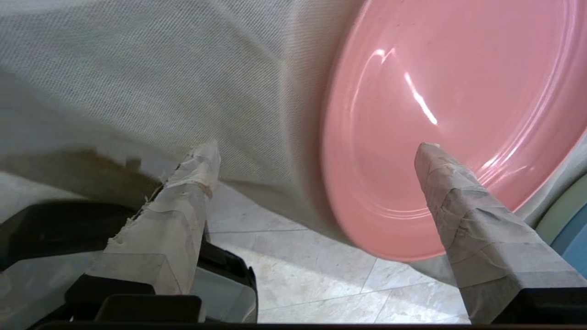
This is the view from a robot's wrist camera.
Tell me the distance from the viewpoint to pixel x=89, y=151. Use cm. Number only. 55.4
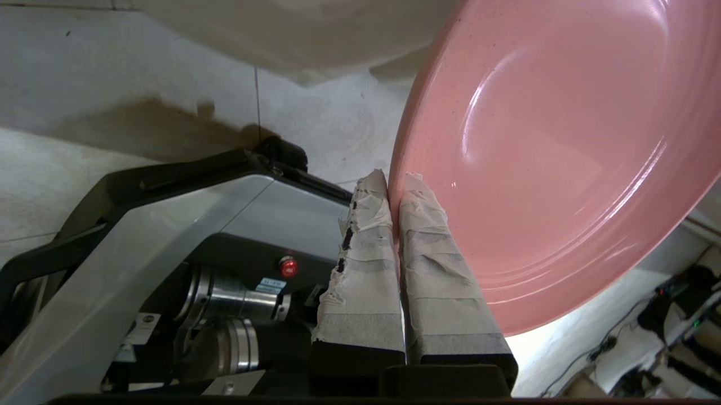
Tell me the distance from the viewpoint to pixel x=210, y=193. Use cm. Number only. 41.8
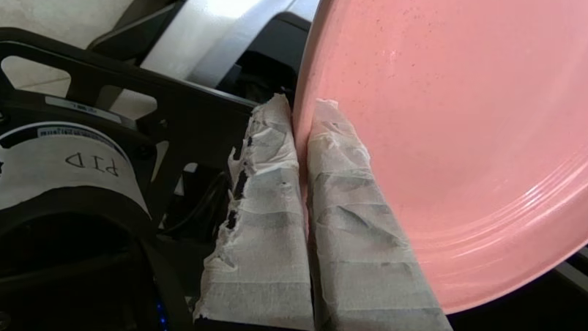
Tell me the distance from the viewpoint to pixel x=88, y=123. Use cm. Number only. 23.4
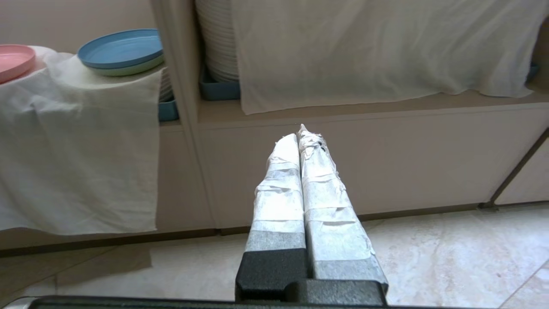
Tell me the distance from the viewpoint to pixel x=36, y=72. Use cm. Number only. 53.7
